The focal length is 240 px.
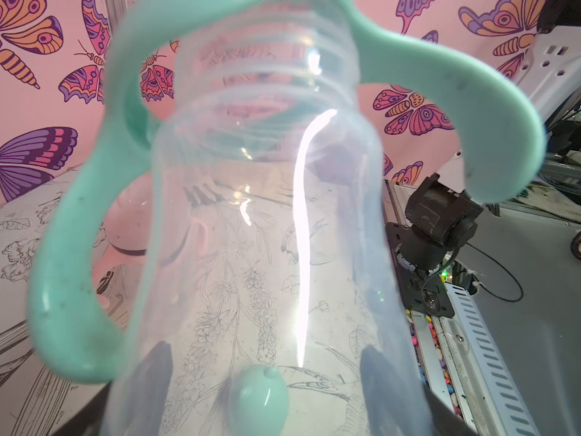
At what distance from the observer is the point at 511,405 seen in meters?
0.314

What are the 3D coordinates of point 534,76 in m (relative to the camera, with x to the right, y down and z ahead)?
(0.283, -0.155, 0.313)

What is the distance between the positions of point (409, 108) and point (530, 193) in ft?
1.663

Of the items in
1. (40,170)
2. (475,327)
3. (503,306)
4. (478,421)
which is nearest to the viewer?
(478,421)

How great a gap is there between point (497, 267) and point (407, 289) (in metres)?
0.238

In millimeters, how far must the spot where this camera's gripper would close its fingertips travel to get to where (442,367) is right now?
338

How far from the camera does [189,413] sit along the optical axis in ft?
0.162

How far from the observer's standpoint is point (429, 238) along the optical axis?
0.403m

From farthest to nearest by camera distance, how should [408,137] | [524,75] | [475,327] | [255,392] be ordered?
1. [408,137]
2. [475,327]
3. [524,75]
4. [255,392]

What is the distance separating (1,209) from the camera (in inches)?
15.45

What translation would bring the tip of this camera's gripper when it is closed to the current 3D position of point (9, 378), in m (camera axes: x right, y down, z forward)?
(-0.283, 0.108, 0.133)

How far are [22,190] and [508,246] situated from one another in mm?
1031

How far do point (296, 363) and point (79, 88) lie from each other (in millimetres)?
746

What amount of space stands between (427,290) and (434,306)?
26mm

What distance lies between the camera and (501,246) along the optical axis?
568 millimetres

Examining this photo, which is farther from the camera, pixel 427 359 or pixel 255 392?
pixel 427 359

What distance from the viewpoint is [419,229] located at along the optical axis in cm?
40.7

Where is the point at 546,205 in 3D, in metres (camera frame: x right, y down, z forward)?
(0.715, -0.035, 0.763)

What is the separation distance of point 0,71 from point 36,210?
23.8cm

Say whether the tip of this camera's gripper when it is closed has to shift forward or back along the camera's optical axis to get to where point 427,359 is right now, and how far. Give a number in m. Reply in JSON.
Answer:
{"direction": "forward", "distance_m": 0.238}

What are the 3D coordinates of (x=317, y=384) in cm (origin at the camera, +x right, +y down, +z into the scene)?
(0.9, 5.4, 8.7)

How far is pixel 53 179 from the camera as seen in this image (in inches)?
18.85

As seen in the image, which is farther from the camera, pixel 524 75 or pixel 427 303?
pixel 427 303

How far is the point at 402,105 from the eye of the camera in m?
0.611

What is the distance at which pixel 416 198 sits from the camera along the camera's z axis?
15.51 inches

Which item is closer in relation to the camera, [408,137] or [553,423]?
[553,423]

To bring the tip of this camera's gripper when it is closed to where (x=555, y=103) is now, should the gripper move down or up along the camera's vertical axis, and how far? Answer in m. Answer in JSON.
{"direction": "up", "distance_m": 0.171}
